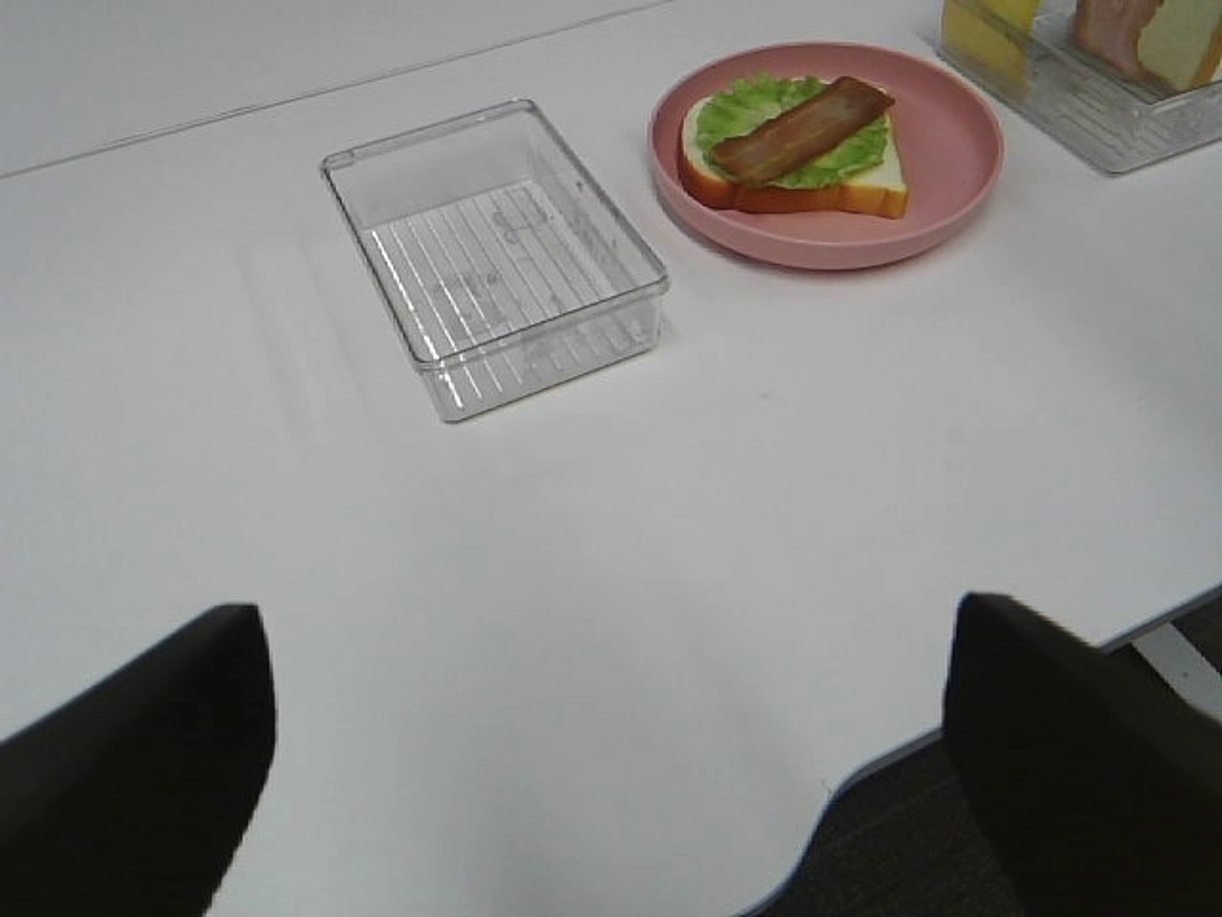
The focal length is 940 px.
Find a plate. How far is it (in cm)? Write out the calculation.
Pixel: (948, 134)
Edges: (652, 155), (1001, 155)
Apparent size = 1001 - 652 = 349 px
Physical size ≈ 20.5 cm
Distance from the camera = focal length × physical size / apparent size = 940 × 20.5 / 349 = 55.2 cm
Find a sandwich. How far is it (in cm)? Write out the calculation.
Pixel: (770, 144)
Edges: (681, 140), (898, 147)
Apparent size = √((898 - 681)² + (147 - 140)²) = 217 px
Physical size ≈ 12.9 cm
Distance from the camera = focal length × physical size / apparent size = 940 × 12.9 / 217 = 55.9 cm
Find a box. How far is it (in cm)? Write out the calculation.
Pixel: (520, 285)
Edges: (386, 301), (606, 196)
Apparent size = √((606 - 386)² + (301 - 196)²) = 244 px
Physical size ≈ 13.8 cm
Distance from the camera = focal length × physical size / apparent size = 940 × 13.8 / 244 = 53.2 cm
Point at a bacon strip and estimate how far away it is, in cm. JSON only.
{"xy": [812, 128], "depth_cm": 56.2}
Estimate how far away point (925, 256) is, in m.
0.54
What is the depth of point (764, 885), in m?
0.33
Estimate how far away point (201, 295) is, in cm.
54.3
